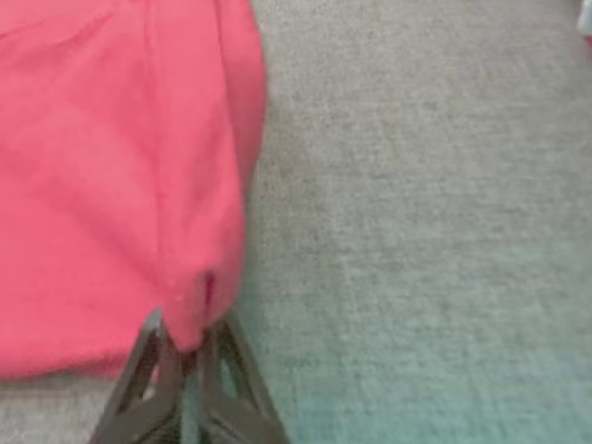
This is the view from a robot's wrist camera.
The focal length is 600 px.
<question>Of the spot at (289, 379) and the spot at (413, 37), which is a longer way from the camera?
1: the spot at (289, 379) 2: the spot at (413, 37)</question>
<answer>2</answer>
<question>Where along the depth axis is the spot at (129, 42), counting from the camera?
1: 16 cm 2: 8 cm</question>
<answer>1</answer>
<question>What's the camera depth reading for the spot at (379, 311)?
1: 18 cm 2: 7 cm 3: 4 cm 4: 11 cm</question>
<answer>4</answer>
